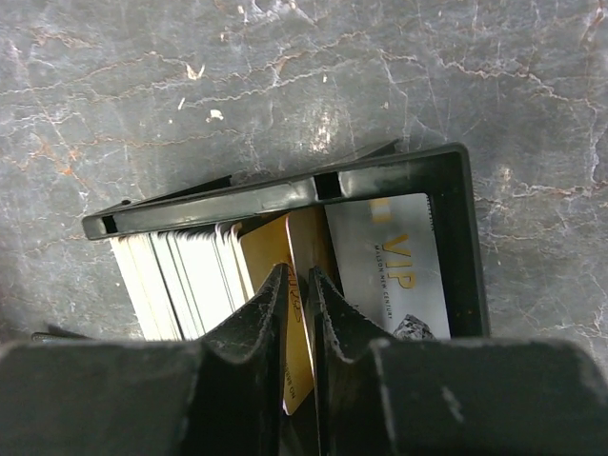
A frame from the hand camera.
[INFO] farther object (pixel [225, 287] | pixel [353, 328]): Pixel [225, 287].
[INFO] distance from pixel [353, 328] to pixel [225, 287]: 8.3 centimetres.
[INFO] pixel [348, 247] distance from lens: 16.8 centimetres.
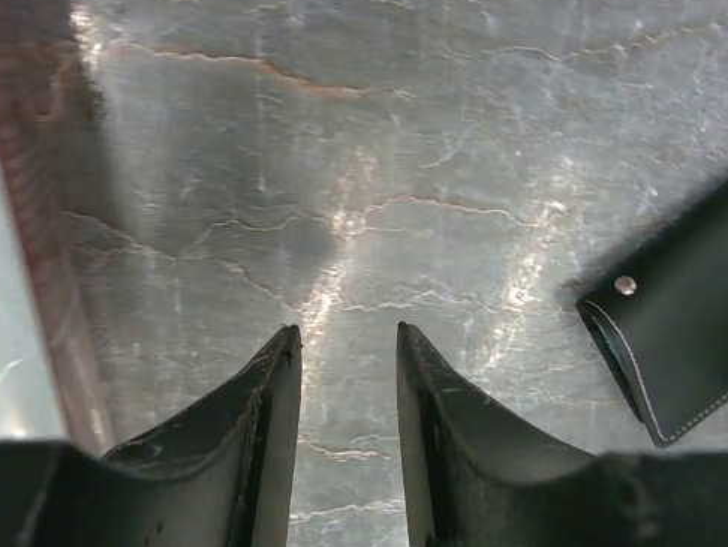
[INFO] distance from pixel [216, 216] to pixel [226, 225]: 0.4 centimetres.
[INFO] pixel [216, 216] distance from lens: 16.9 centimetres.
